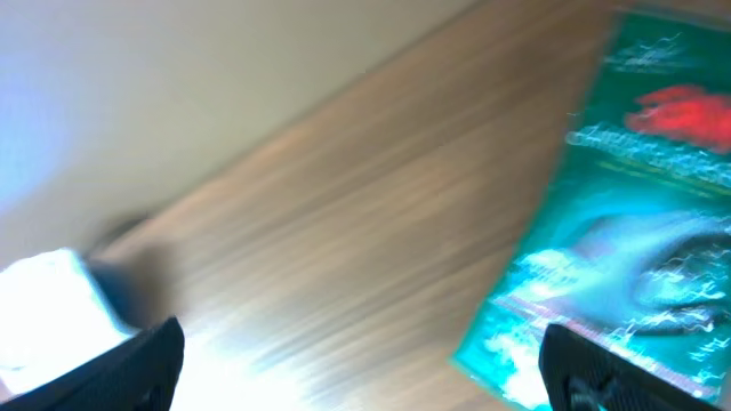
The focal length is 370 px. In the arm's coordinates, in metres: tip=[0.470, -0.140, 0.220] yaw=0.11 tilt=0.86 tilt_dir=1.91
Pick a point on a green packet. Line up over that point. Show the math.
Green packet: at (618, 270)
Going straight down, the gripper lands at: (435, 354)
Offset right in the picture ≈ 0.146 m
Offset up in the picture ≈ 0.061 m
Picture right, in the arm's axes = (cos(yaw), sin(yaw)) = (cos(0.11), sin(0.11)) = (0.994, 0.110)
Picture up, in the arm's axes = (-sin(yaw), cos(yaw)) = (-0.110, 0.994)
Move = offset right × picture right + offset up × picture up = 0.146 × (0.994, 0.110) + 0.061 × (-0.110, 0.994) = (0.138, 0.077) m
New position = tip + move = (0.470, -0.140) + (0.138, 0.077) = (0.608, -0.063) m
Length of the move = √(0.138² + 0.077²) = 0.158 m
Lined up before moving (within 0.02 m)? 0.158 ≥ 0.02, so no
